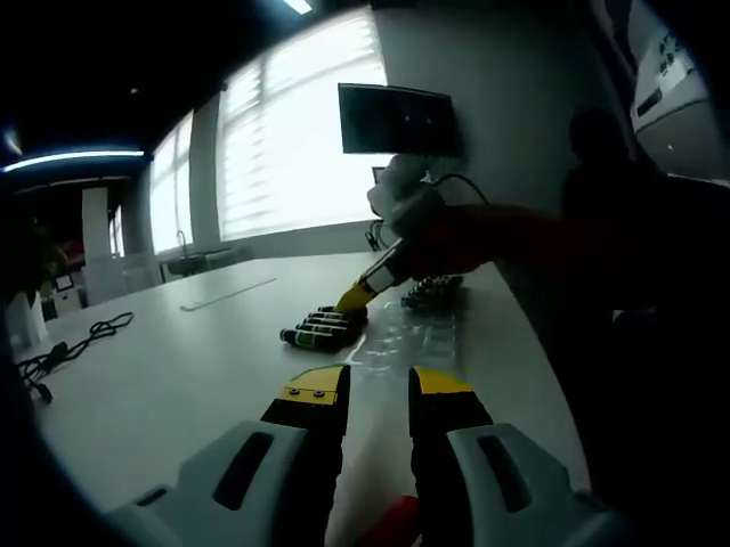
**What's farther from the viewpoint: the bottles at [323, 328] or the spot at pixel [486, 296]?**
the spot at pixel [486, 296]

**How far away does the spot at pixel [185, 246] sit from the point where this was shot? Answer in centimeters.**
245.5 centimeters

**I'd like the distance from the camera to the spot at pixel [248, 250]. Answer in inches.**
81.2 inches

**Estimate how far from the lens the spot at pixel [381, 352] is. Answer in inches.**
9.1 inches

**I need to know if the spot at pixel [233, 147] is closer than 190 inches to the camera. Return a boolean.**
true

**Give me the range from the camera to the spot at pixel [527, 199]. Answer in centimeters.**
105.4 centimeters

